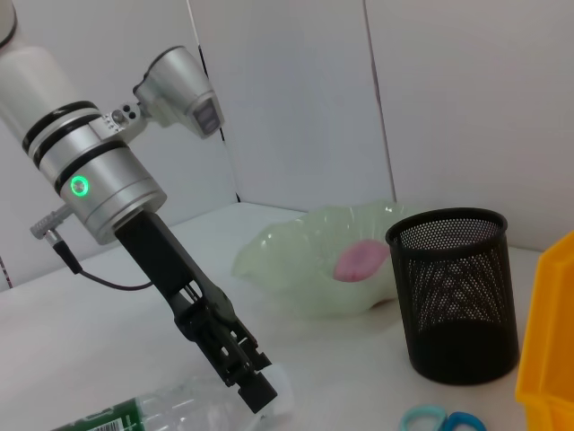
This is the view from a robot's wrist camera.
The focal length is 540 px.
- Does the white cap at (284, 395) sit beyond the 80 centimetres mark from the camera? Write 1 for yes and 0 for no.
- 0
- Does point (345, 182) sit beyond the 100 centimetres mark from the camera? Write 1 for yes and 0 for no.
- 0
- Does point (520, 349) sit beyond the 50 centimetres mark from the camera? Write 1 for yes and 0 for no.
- 0
